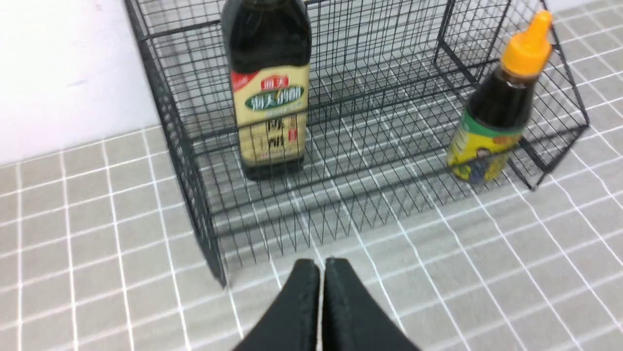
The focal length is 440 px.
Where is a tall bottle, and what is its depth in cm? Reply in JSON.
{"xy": [266, 28], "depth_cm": 32.1}
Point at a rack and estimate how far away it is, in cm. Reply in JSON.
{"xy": [405, 54], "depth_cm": 62.6}
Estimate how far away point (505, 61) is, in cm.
35.4
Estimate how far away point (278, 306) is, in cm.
8.8
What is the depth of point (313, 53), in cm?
57.4
